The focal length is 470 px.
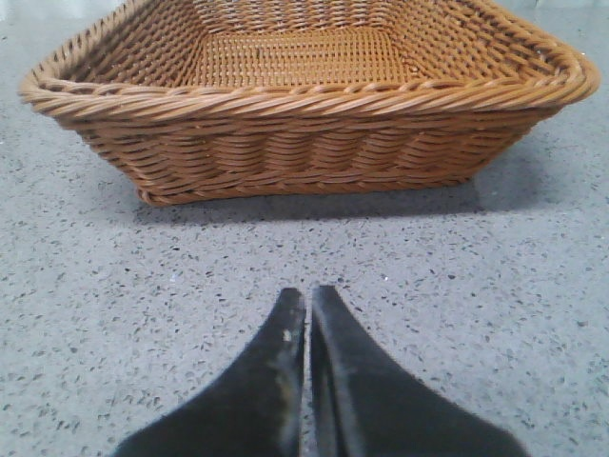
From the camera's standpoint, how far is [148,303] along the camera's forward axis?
18.1 centimetres

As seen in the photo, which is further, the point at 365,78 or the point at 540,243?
the point at 365,78

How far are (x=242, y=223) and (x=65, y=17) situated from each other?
46.9 centimetres

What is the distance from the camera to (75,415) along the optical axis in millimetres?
145

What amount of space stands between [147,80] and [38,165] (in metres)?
0.079

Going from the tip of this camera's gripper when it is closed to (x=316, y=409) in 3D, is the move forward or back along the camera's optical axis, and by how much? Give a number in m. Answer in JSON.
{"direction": "back", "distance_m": 0.017}

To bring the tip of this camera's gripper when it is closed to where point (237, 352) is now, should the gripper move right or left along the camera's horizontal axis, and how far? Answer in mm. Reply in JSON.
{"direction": "left", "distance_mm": 23}

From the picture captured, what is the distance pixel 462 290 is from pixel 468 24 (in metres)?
0.192

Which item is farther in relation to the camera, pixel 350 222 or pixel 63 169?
pixel 63 169

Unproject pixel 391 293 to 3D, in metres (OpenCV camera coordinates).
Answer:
(0.034, 0.033, 0.184)

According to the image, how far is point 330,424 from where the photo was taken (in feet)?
0.236

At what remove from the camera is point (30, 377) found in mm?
156

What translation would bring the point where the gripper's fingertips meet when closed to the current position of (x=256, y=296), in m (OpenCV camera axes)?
(-0.019, 0.001, 0.067)

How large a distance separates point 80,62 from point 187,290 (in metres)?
0.123

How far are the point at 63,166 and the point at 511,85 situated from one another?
0.232m

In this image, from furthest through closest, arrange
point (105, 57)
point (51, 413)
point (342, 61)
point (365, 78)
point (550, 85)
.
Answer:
point (342, 61) > point (365, 78) > point (105, 57) > point (550, 85) > point (51, 413)

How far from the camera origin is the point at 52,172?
26.1 centimetres

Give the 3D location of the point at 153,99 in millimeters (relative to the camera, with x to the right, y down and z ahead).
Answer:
(-54, -39, 169)

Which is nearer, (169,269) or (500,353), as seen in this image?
(500,353)

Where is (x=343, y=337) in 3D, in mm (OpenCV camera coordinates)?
(7, 23, 86)

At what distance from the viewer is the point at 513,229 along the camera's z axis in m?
0.215

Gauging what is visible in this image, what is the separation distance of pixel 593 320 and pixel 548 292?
0.057 feet

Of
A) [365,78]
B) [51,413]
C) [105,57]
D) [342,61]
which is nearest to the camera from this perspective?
[51,413]

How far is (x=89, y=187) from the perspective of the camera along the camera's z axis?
9.78 inches

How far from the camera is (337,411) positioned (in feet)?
0.208

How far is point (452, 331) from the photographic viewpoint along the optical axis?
169 mm

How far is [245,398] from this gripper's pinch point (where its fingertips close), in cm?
5.3
